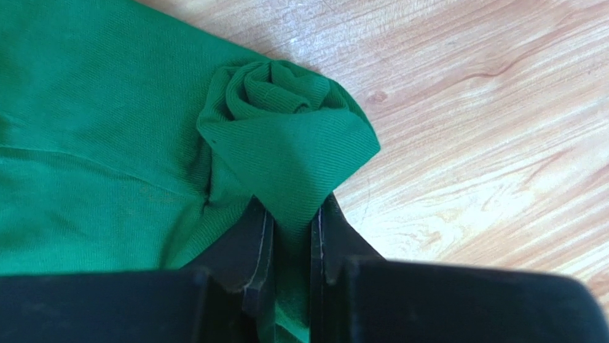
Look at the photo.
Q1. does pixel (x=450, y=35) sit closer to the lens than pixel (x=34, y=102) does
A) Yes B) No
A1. B

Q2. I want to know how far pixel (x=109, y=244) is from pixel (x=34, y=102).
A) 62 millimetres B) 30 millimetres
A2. A

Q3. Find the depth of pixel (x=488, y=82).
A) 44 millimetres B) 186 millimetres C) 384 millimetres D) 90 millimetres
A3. B

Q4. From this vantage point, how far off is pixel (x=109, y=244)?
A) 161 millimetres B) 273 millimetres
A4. A

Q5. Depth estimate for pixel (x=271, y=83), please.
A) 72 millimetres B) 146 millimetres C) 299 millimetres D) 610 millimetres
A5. B

